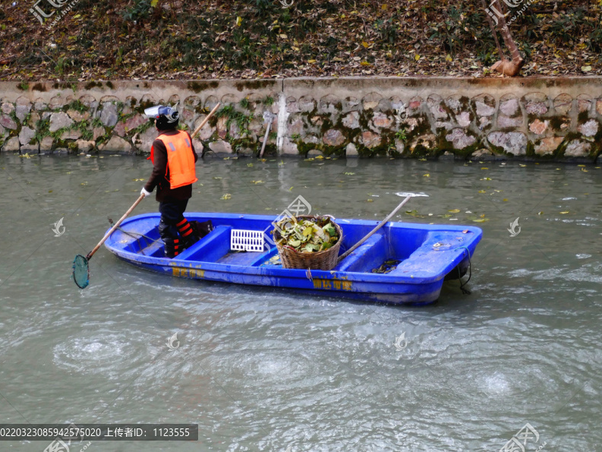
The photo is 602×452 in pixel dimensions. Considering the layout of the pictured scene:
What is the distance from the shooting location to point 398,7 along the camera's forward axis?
13321 millimetres

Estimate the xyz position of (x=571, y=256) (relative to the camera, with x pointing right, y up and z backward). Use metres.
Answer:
(2.73, -0.31, -6.89)

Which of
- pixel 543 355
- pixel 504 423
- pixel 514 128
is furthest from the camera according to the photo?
pixel 514 128

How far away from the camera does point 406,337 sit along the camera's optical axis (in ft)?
17.8

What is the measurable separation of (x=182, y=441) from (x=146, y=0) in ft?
40.2

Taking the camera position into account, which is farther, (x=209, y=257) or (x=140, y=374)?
(x=209, y=257)

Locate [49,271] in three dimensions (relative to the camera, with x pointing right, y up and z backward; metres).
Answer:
(-2.68, -0.49, -7.16)

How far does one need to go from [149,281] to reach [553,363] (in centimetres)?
393

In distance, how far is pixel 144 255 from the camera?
690cm

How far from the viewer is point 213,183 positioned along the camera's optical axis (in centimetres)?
1074

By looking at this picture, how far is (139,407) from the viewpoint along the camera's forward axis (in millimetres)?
4620

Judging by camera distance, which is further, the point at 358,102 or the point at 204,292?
the point at 358,102

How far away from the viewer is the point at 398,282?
5.71 meters

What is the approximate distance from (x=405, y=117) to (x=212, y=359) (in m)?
7.63

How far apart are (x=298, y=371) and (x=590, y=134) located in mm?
7797

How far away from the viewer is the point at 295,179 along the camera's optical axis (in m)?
10.7

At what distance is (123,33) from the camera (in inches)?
575

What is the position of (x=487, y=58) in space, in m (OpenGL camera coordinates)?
(3.27, 2.94, -11.90)

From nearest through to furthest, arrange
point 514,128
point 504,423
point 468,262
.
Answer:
point 504,423 < point 468,262 < point 514,128

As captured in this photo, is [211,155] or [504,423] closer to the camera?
[504,423]

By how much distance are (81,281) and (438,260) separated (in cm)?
341

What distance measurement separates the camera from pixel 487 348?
5.19m

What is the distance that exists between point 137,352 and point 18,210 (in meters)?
4.95
